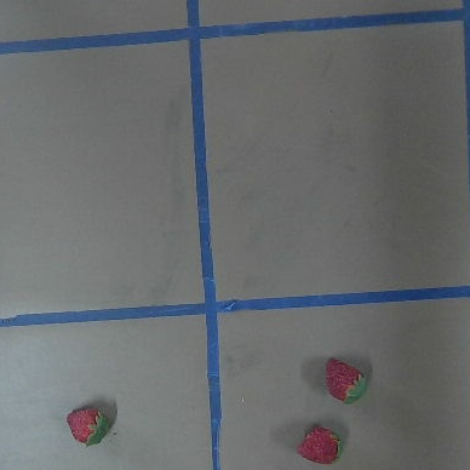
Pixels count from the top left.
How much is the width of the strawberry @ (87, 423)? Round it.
0.03m

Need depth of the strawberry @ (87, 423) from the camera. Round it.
0.48m

